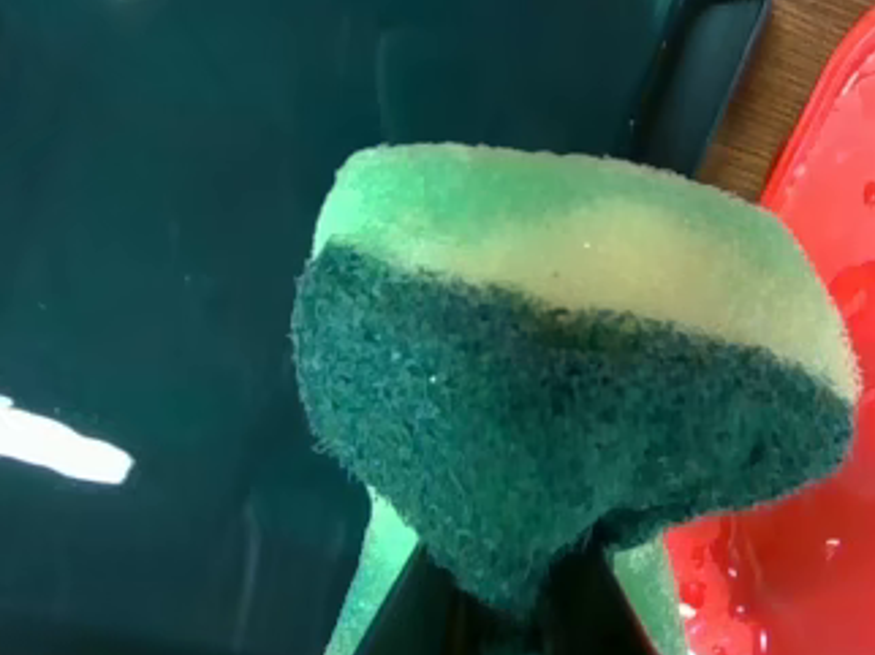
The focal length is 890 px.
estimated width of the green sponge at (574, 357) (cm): 5.2
